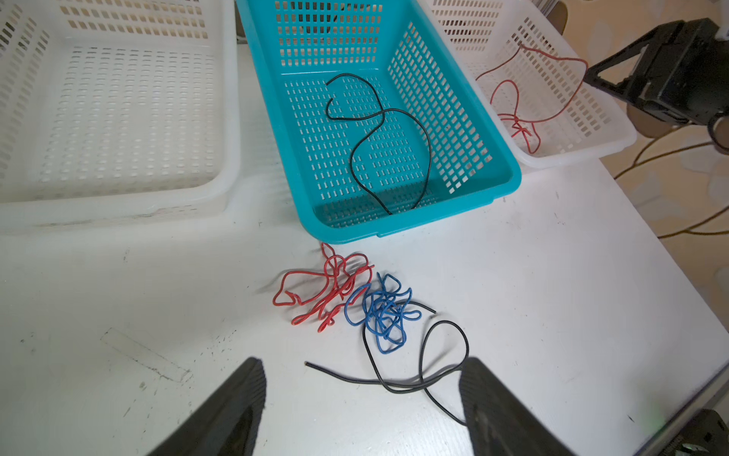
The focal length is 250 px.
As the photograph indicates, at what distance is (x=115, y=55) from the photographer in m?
0.356

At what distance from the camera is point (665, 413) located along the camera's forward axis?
0.333 m

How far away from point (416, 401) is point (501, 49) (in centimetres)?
63.5

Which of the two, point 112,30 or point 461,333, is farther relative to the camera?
point 112,30

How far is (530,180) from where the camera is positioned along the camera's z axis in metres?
0.448

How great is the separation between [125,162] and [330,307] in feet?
0.962

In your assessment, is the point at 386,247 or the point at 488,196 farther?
the point at 386,247

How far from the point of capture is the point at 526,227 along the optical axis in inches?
15.89

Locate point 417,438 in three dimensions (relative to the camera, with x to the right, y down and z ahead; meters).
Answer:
(0.055, 0.203, 0.261)

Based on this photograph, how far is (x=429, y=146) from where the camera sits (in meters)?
0.383

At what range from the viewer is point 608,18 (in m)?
0.516

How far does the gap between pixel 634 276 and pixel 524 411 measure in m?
0.529

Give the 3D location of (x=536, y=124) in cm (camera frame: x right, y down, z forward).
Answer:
(33.9, -18.9, 49.8)

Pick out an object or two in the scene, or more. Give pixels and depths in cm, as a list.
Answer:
- desk [552, 277]: 37.7 cm

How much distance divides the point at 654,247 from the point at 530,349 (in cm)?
34.9

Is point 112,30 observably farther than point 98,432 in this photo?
Yes

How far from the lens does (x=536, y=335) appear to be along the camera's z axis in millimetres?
336

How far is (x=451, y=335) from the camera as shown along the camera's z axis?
31.1 cm
